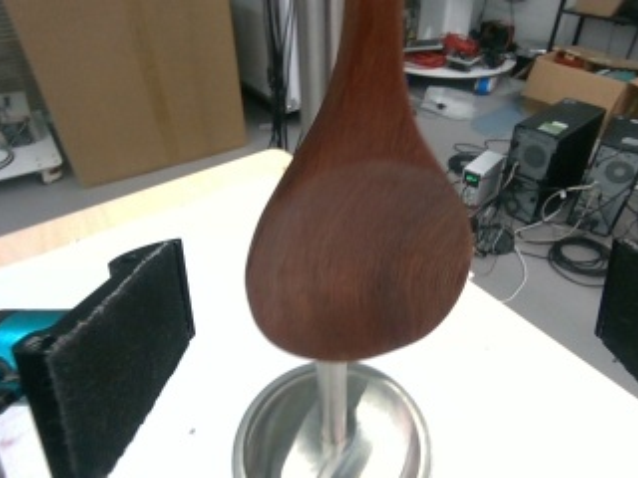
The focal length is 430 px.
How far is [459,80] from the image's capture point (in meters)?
2.753

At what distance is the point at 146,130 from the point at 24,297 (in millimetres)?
1508

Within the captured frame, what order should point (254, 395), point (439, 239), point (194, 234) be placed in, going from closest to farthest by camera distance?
point (439, 239)
point (254, 395)
point (194, 234)

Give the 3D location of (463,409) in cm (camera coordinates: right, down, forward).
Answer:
(11.7, 13.8, 34.3)

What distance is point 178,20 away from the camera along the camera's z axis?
1.656 metres

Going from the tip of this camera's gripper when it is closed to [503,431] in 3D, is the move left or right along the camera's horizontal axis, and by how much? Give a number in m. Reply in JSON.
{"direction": "right", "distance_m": 0.127}

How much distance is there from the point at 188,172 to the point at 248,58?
762 millimetres

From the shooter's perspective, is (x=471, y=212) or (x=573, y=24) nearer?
(x=471, y=212)

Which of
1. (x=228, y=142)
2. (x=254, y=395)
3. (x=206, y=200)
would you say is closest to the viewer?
(x=254, y=395)

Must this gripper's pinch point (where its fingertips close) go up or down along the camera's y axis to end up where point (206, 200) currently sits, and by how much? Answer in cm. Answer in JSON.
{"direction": "up", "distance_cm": 5.9}

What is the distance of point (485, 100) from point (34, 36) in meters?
2.293

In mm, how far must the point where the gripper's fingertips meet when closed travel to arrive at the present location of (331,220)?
21

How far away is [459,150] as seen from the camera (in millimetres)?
2101

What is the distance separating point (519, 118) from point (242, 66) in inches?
61.97

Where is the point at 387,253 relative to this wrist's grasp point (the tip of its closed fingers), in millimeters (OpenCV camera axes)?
(6, -2, 24)

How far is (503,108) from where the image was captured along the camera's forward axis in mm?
2513

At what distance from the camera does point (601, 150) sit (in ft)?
4.561

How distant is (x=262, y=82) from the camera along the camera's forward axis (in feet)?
7.392

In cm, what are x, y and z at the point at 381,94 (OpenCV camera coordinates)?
(1.5, -3.3, 9.9)

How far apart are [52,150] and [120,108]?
0.406 m

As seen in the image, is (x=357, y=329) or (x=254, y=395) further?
(x=254, y=395)

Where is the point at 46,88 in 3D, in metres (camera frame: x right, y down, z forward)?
(-0.953, -0.530, 1.577)

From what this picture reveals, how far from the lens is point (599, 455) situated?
309 millimetres

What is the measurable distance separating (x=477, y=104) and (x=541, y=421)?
2.569m

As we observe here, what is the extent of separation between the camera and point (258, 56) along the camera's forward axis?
7.138 feet

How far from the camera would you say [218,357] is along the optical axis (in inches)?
15.46
